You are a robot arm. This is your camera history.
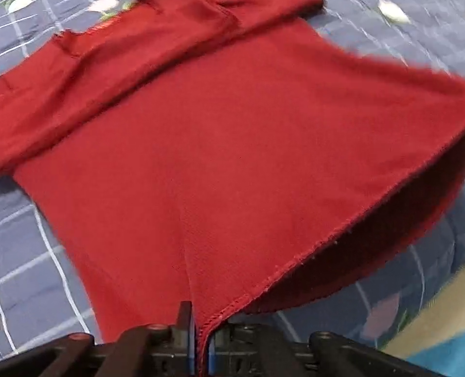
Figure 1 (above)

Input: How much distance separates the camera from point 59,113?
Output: About 364 millimeters from the camera.
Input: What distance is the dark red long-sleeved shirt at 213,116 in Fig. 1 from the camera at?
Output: Somewhere near 341 millimeters.
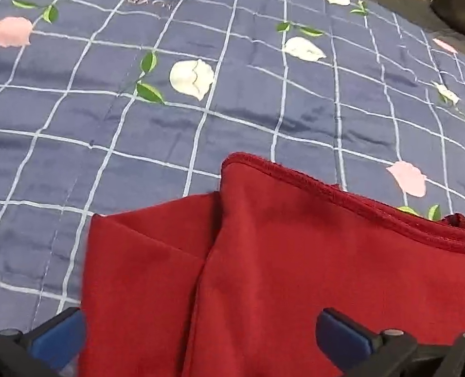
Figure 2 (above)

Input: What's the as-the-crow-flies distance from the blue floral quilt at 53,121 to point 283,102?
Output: Best guess: 221 millimeters.
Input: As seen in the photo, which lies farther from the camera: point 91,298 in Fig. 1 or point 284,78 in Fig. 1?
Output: That's point 284,78 in Fig. 1.
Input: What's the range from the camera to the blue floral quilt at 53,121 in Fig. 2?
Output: It's 292 millimeters away.
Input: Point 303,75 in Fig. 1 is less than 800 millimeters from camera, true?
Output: yes
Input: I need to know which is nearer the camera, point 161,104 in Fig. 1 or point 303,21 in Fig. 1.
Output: Pretty sure it's point 161,104 in Fig. 1.
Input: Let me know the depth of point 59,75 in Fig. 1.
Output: The depth is 388 millimeters.
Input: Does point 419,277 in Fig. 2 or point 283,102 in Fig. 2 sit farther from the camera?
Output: It's point 283,102 in Fig. 2.
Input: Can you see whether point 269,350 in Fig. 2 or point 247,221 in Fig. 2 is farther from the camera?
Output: That's point 247,221 in Fig. 2.
